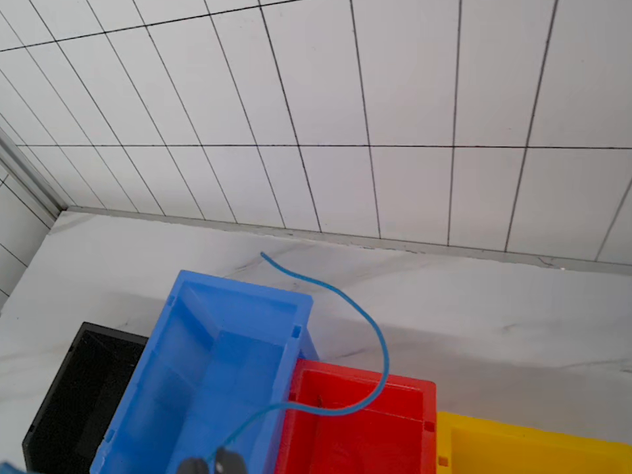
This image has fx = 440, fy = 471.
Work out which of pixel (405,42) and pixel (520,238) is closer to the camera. pixel (405,42)
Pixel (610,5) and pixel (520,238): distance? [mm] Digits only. 248
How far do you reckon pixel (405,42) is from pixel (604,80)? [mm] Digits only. 142
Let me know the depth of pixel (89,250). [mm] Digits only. 673
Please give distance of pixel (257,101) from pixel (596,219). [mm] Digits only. 344
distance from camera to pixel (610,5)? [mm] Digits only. 342
